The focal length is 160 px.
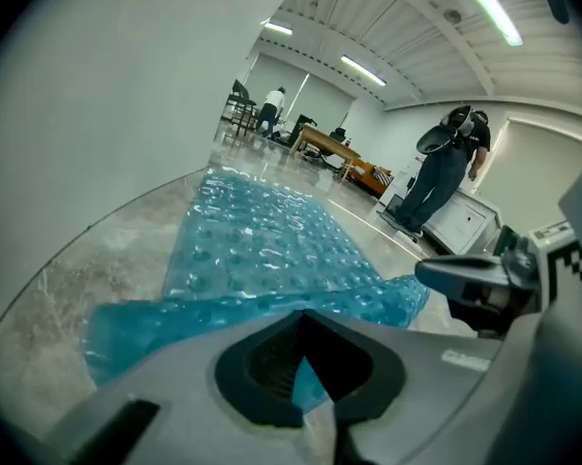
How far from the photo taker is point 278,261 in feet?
0.756

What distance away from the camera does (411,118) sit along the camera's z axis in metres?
2.869

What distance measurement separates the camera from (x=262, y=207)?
35.1 cm

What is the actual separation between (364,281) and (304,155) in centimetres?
263.5

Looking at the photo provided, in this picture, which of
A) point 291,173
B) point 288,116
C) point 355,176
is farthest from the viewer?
point 288,116

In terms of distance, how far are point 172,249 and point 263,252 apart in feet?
0.404

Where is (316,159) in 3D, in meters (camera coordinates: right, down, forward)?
(0.465, -1.342, 2.684)

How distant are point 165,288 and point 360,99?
6188 mm

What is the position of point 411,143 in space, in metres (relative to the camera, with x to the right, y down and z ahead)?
(2.874, -2.182, 2.849)

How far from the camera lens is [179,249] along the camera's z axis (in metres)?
0.168

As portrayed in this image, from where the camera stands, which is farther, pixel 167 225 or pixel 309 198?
pixel 309 198

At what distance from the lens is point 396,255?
1.770ft

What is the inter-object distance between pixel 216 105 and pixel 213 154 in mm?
267

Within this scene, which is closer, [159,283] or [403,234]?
[159,283]

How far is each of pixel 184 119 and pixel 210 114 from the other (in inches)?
4.07

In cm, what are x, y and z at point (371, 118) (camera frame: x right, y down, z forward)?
(261.7, -381.2, 411.6)

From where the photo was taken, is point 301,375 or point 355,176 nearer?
point 301,375

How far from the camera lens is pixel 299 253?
0.883 ft

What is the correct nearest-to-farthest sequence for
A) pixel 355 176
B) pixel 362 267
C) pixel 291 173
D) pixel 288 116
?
pixel 362 267
pixel 291 173
pixel 355 176
pixel 288 116

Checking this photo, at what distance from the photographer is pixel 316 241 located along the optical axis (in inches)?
13.14

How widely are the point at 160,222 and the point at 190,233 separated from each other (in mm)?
48

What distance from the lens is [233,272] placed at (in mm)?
180

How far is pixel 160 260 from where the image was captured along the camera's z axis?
144 mm
